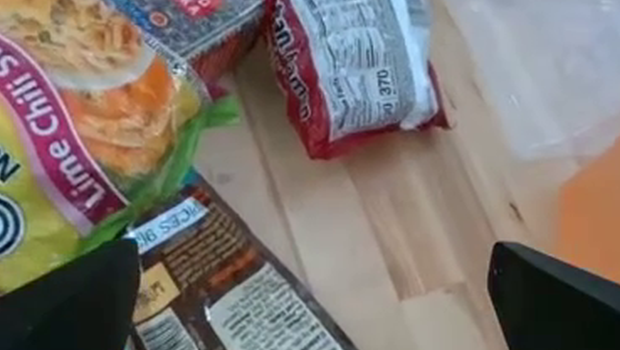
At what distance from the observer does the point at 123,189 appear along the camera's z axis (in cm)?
19.6

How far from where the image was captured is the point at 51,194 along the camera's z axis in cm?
18.2

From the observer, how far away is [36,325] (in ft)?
0.219

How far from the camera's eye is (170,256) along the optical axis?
211 mm

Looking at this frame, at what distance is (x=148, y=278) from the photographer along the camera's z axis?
0.671ft

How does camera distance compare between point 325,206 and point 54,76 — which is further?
point 325,206

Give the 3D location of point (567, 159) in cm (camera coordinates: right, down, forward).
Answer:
(16.9, -1.1, 37.4)

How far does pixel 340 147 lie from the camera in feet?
0.869

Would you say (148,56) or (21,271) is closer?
(21,271)

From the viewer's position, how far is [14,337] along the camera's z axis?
0.063 metres

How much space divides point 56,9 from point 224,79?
10.1cm

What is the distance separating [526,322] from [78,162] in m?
0.152

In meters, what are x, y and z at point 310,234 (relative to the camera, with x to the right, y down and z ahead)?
(-0.001, 0.029, 0.267)

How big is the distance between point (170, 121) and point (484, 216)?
7.66 inches

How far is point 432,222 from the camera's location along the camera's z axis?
0.302 metres

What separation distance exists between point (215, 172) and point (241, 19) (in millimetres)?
73

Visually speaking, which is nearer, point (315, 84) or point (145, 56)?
point (145, 56)
